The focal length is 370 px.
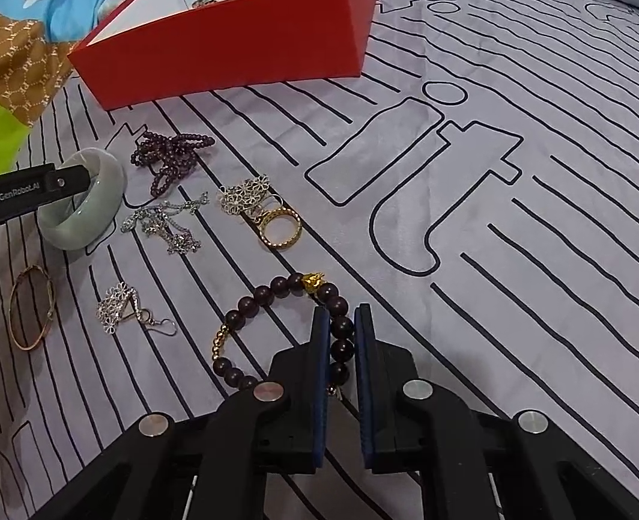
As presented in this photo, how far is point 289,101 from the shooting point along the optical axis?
20.9cm

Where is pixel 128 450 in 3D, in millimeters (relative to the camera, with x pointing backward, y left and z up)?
(-58, 37, -37)

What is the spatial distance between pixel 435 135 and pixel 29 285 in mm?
273

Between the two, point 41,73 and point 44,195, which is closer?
point 44,195

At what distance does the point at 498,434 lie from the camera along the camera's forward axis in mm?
64

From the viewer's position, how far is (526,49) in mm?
191

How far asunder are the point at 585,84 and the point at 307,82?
0.587ft

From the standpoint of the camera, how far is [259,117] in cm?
20.8

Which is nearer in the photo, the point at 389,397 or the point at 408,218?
the point at 389,397

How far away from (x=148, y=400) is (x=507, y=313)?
157mm

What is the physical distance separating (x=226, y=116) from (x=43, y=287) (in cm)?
16.6

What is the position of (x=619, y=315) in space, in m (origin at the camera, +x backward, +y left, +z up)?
(-0.114, -0.121, -0.026)

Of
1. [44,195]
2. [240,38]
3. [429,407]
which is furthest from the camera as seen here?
[240,38]

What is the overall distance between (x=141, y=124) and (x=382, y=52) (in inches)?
7.08

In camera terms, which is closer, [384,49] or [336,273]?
[336,273]

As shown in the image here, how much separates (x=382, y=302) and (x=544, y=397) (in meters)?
0.075

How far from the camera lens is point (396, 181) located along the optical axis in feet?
0.551

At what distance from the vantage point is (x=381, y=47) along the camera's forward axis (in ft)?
0.717

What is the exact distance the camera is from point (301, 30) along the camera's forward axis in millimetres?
182

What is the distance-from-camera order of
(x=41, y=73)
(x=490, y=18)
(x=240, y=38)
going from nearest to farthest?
(x=240, y=38) < (x=490, y=18) < (x=41, y=73)

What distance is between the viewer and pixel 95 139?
0.248 metres

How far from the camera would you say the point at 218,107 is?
223mm

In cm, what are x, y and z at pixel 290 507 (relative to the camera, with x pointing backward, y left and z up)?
(-11.7, 1.2, -9.3)
